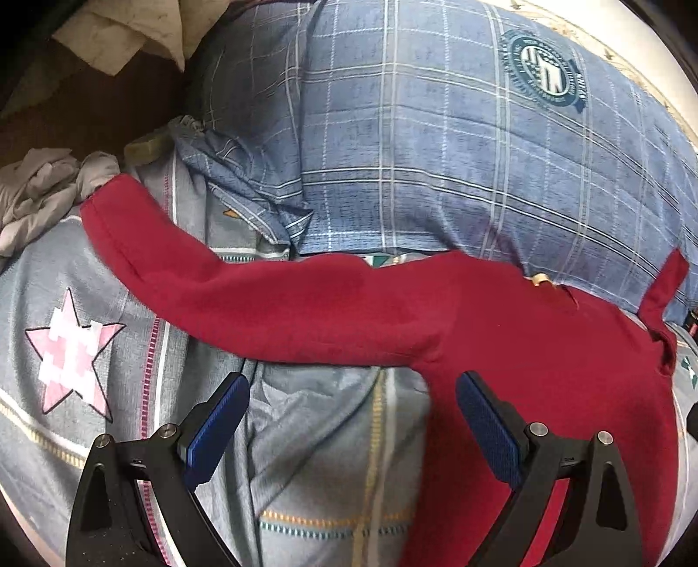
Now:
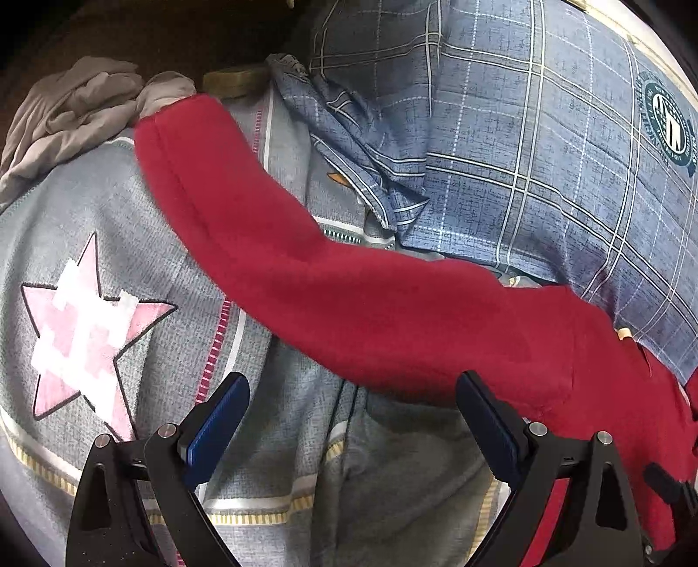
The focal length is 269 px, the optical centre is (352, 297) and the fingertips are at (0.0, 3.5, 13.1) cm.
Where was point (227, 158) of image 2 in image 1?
[146, 223]
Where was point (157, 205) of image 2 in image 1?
[105, 263]
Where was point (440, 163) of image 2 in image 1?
[314, 178]
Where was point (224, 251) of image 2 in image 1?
[152, 286]
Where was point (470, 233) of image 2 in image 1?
[354, 229]
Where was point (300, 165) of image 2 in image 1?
[199, 211]
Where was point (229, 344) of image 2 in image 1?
[160, 344]
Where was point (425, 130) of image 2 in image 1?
[296, 154]
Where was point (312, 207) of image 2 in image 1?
[212, 242]
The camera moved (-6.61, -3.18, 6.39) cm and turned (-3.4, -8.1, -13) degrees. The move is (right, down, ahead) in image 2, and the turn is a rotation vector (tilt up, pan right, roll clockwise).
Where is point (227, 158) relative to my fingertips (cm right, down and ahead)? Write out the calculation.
Match in image 1: (146, 223)
Lens distortion: too large to triangulate
Depth by eye ≈ 15.8 cm
Right of the camera ≈ -8.9 cm
Down from the camera ≈ -9.9 cm
From the fingertips = (right, down, depth) − fingertips = (-8.9, -9.9, 15.8) − (0.0, 3.5, 13.1) = (-8.9, -13.4, 2.7) cm
Between the fingers? no
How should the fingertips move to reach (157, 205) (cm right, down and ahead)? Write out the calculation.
Match in image 1: (105, 263)
Lens distortion: too large to triangulate
Depth by eye ≈ 13.6 cm
Right of the camera ≈ -12.9 cm
Down from the camera ≈ -6.1 cm
From the fingertips = (right, down, depth) − fingertips = (-12.9, -6.1, 13.6) − (0.0, 3.5, 13.1) = (-12.9, -9.6, 0.5) cm
Between the fingers? no
